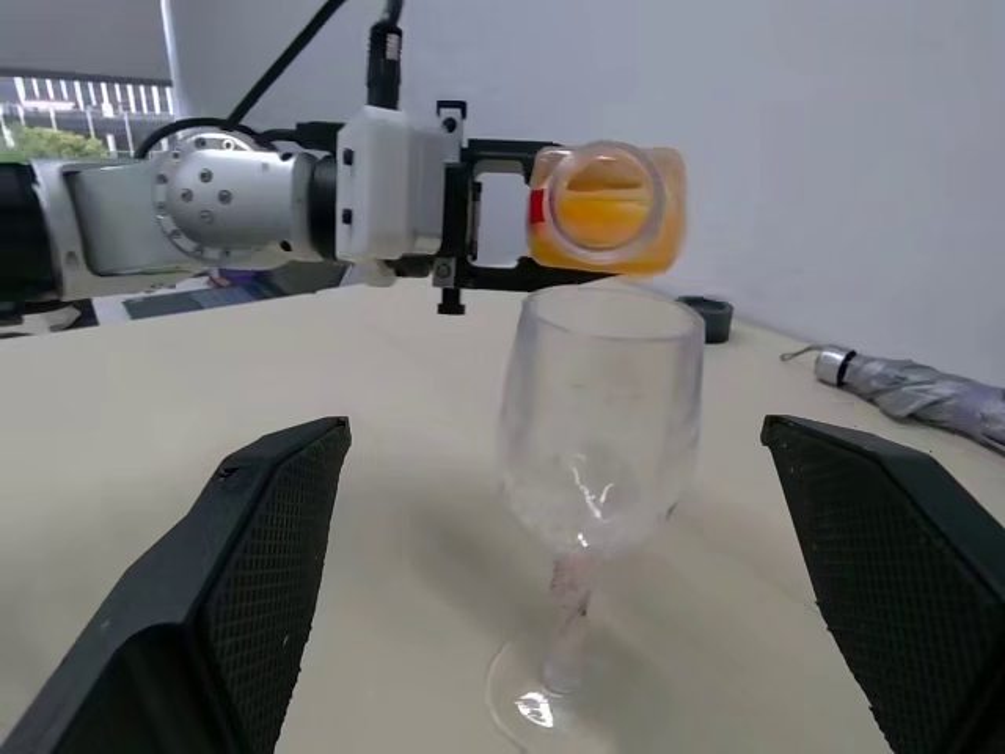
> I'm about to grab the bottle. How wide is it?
~52 mm.
